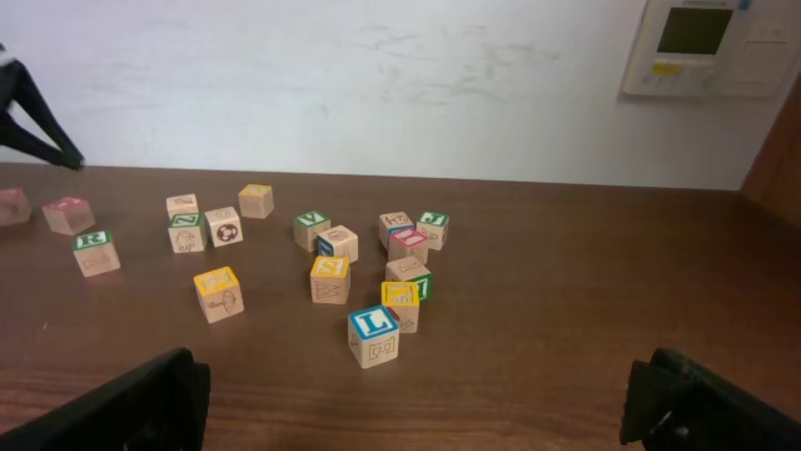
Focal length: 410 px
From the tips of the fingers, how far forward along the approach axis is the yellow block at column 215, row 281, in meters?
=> ~0.216 meters
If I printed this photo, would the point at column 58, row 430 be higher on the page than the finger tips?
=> no
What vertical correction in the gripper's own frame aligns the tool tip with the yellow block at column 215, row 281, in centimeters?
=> down: 11.3 centimeters
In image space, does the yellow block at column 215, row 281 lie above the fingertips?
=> yes
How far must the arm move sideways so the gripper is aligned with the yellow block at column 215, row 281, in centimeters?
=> left: 15.3 centimeters
